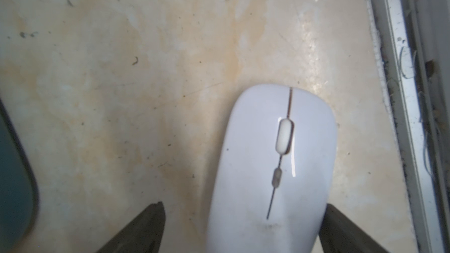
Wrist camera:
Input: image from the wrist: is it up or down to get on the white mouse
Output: Up.
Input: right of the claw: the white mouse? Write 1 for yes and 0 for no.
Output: 1
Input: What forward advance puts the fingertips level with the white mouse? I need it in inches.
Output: 0.3 inches.
